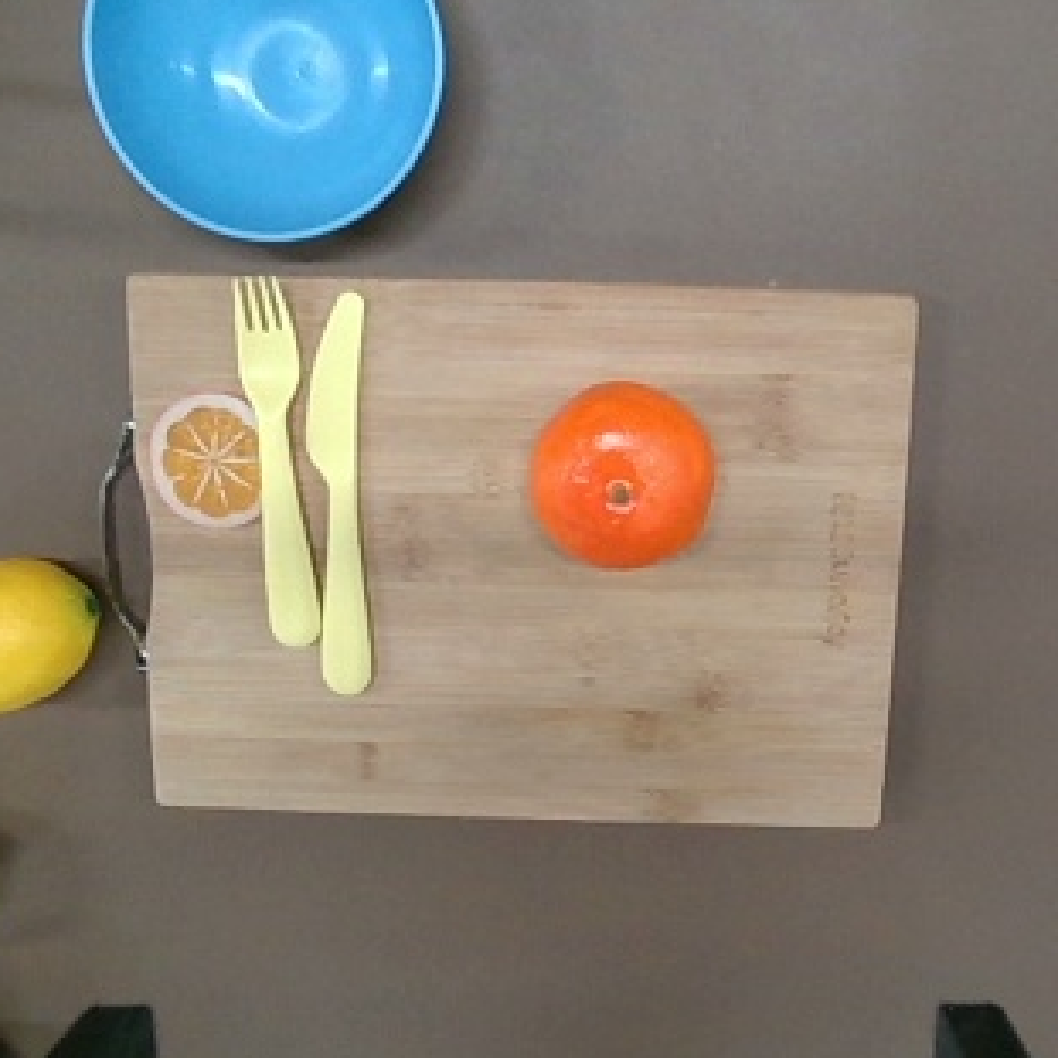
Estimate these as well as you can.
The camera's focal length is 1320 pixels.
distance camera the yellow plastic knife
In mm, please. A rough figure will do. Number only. 555
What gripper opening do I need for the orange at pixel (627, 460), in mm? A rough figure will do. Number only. 72
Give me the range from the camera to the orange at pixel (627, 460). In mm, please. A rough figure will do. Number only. 505
